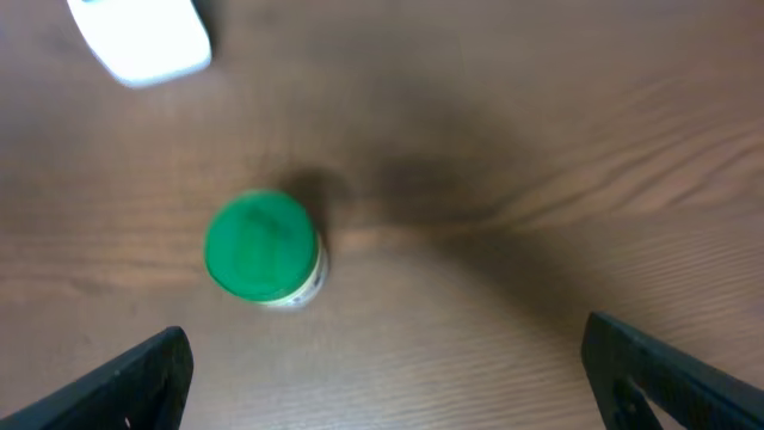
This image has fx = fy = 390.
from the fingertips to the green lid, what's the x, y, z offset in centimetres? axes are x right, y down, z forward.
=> (-6.8, -1.4, 12.9)
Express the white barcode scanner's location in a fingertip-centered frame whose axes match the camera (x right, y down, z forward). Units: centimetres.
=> (-19.5, -18.2, 23.0)
